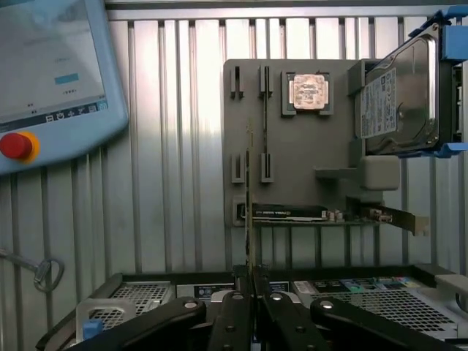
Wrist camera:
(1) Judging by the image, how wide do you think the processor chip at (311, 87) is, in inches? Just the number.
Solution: 1.7
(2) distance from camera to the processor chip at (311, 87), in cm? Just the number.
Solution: 35.8
